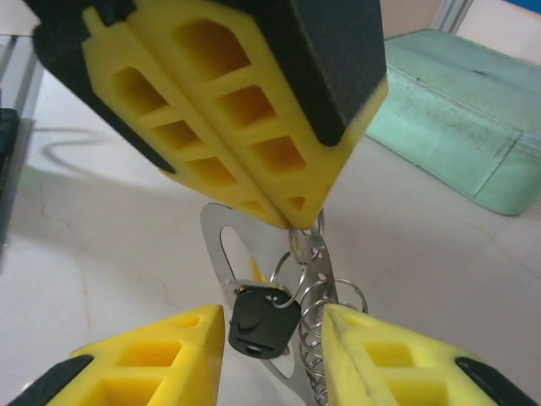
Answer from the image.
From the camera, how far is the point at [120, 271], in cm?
23.5 centimeters
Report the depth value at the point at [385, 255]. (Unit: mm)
284 millimeters
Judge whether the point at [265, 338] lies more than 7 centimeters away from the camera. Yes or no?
Yes
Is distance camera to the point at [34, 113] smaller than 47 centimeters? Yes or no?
Yes
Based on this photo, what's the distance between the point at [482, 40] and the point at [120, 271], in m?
0.747 meters
